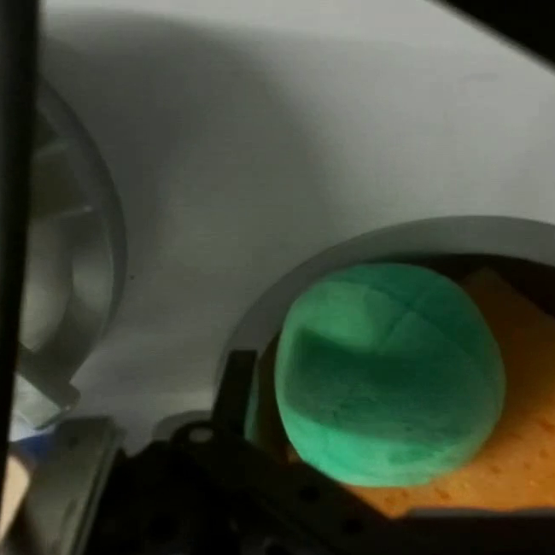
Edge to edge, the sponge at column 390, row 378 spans 0.062 meters.
